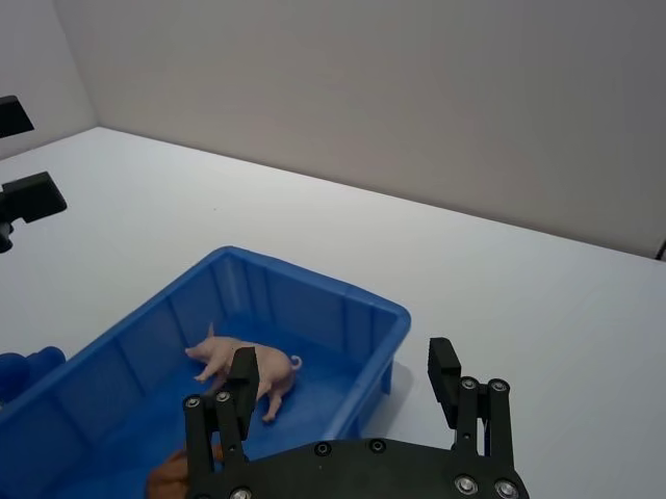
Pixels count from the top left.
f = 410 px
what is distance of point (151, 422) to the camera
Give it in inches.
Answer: 12
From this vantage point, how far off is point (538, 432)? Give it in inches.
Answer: 11
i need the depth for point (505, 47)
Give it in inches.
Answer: 16
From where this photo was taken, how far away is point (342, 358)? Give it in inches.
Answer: 14
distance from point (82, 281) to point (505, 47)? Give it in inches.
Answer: 20
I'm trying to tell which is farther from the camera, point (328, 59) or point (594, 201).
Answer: point (328, 59)
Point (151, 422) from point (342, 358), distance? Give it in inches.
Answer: 6
